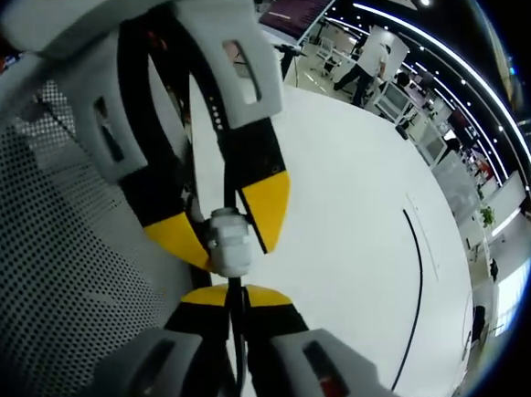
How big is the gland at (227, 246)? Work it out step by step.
Real size ≈ 2.9 cm
Edge pixels: (225, 207), (230, 277)
Size in pixels = √((230 − 225)² + (277 − 207)²) = 70 px
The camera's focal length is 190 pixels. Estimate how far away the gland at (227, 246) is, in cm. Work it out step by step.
Distance from the camera = focal length × real size / size in pixels = 190 × 2.9 / 70 = 7.9 cm
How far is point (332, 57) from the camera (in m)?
3.180
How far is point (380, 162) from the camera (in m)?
0.446
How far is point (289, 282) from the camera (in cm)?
21.7
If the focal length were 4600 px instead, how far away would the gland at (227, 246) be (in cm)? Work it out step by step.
Distance from the camera = focal length × real size / size in pixels = 4600 × 2.9 / 70 = 190.6 cm
